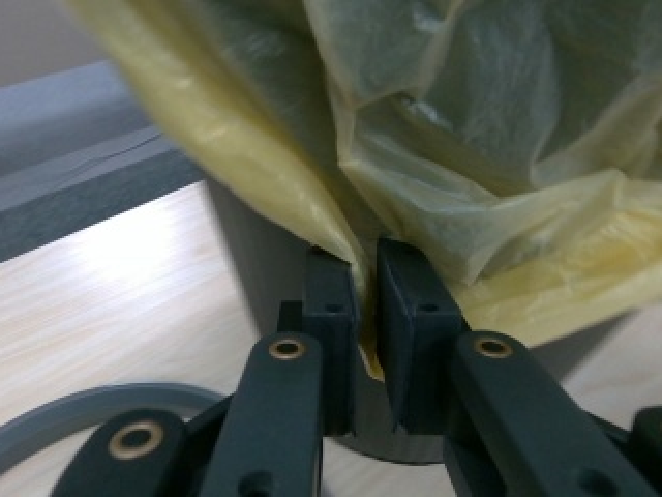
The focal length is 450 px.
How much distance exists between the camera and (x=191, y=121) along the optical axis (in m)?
0.090

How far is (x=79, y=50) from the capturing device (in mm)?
1314

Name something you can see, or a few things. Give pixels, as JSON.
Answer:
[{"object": "yellow bag", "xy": [532, 156]}, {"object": "bin wall", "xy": [251, 257]}]

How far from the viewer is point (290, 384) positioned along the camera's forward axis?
63mm

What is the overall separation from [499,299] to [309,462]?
0.077m

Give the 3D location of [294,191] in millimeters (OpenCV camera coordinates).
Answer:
(-8, -12, 95)

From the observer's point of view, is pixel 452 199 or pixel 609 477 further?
pixel 452 199

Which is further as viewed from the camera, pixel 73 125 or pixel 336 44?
pixel 73 125

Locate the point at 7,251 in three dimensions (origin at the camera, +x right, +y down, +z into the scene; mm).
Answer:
(-913, 9, 1245)

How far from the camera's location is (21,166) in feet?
4.999

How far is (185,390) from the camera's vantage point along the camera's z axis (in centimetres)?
27.9

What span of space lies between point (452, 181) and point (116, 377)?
27.5cm

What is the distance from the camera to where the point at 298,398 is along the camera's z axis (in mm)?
60

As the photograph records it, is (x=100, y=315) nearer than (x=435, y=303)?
No

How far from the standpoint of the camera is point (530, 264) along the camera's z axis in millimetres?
112

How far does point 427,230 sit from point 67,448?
0.890 ft

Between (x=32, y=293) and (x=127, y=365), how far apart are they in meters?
0.113

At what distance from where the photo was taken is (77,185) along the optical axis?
4.747 ft
